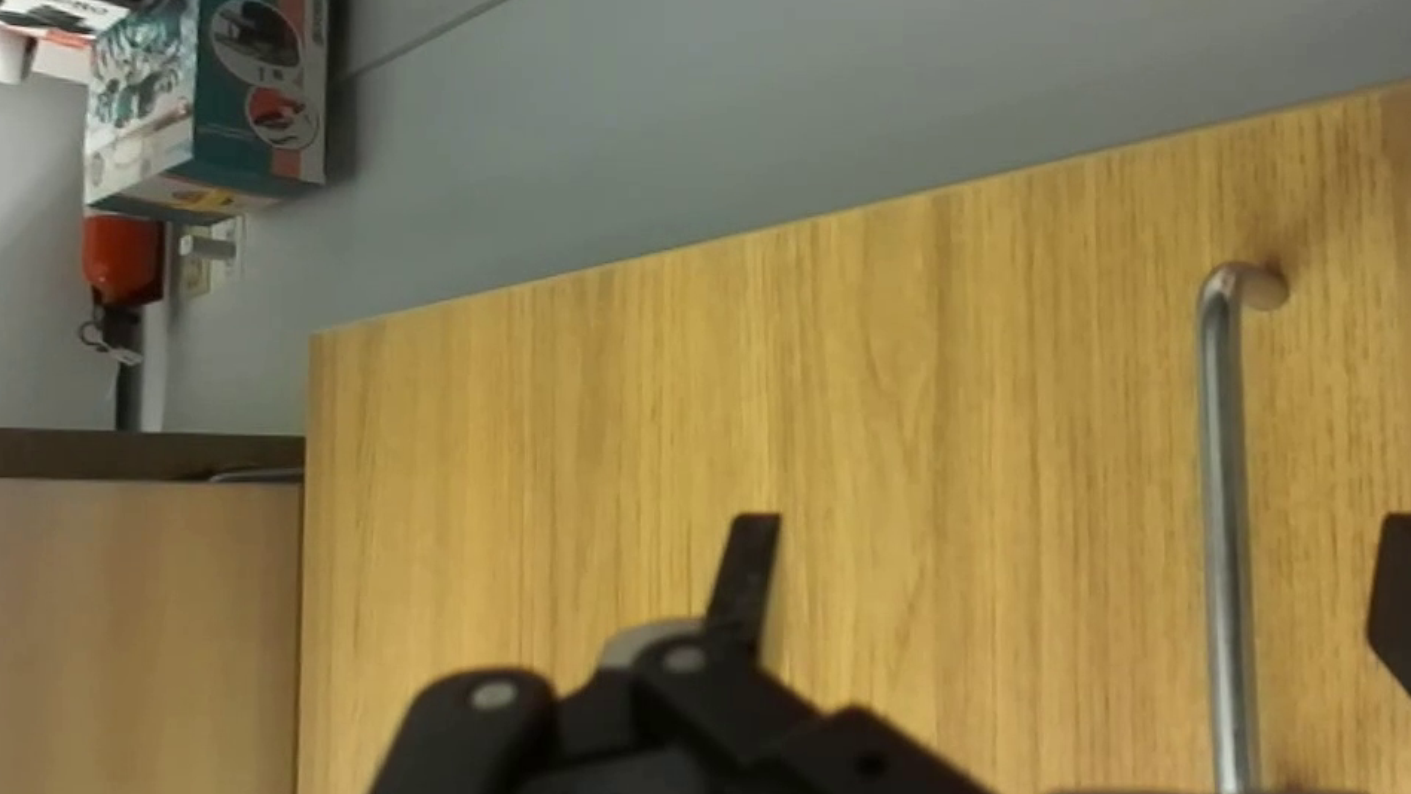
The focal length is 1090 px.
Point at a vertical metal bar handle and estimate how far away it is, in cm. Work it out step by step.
Position in the image: (1242, 287)
Edge pixels: (1213, 764), (1244, 264)
Size in the image = √((1244 − 1213)² + (764 − 264)²) = 501 px
True size ≈ 9.2 cm
Depth = focal length × true size ÷ size in the image = 1090 × 9.2 ÷ 501 = 20.0 cm
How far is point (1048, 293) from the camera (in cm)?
25.7
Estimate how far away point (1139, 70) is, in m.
0.636
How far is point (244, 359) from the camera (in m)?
1.395
